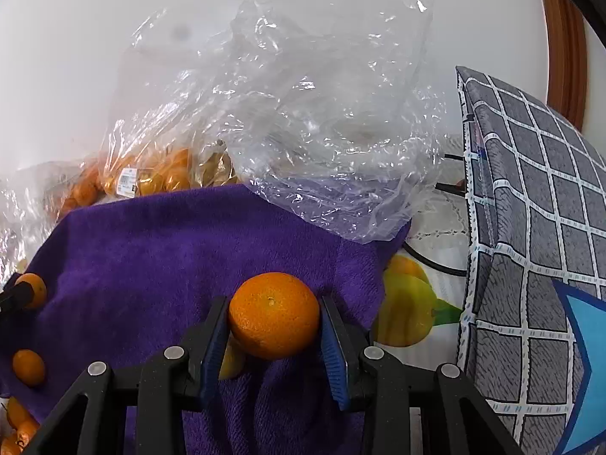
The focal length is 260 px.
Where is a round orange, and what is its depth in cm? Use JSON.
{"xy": [274, 318], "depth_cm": 10.2}
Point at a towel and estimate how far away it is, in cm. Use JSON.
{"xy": [130, 273], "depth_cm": 20.2}
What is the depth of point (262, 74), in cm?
20.0
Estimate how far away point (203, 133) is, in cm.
27.0
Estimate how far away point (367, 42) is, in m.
0.115
